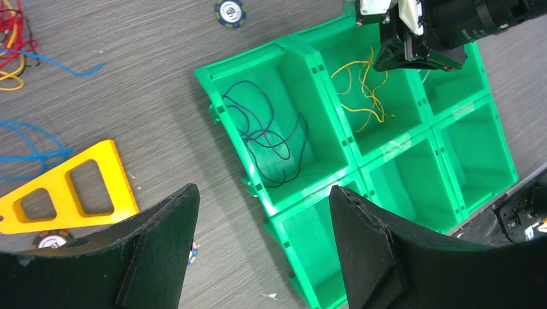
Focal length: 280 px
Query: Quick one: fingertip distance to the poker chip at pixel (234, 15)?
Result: 0.290 m
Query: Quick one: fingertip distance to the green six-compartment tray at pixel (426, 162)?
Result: 0.310 m
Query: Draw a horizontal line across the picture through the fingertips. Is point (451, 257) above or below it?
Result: below
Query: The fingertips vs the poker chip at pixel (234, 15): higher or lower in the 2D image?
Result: lower
